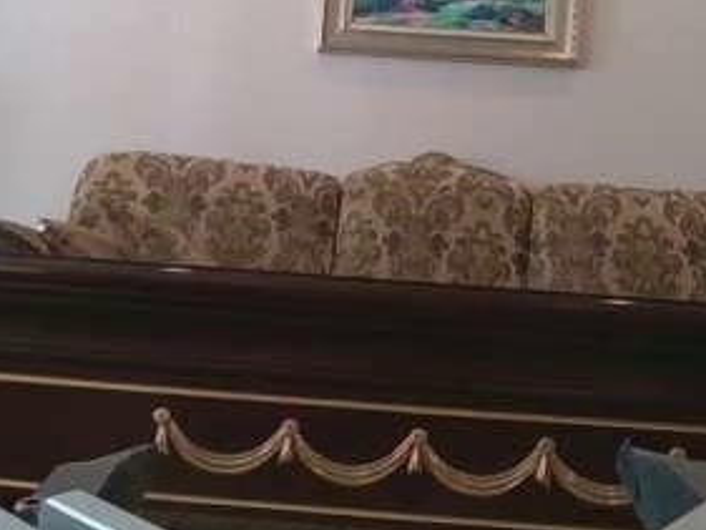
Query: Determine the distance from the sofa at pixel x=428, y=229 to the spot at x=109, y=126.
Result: About 1.09 metres
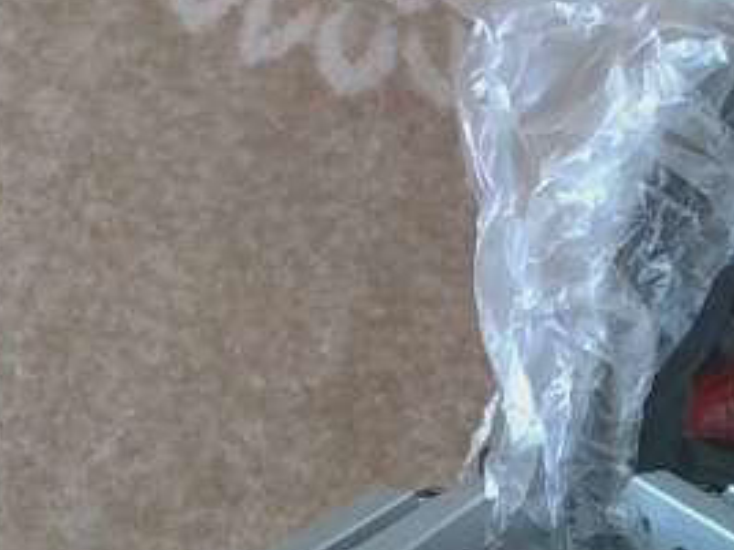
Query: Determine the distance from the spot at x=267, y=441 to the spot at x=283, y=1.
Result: About 0.23 metres
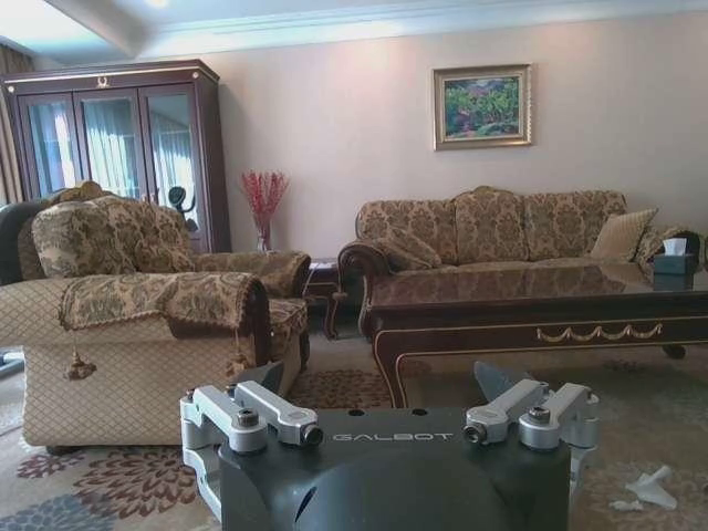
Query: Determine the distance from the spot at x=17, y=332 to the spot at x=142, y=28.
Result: About 3.19 metres
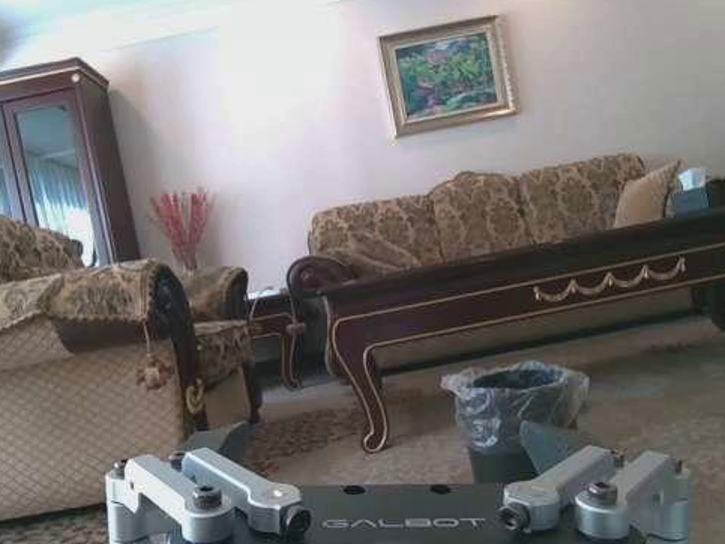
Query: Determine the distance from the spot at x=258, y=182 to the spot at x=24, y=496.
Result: About 2.61 metres
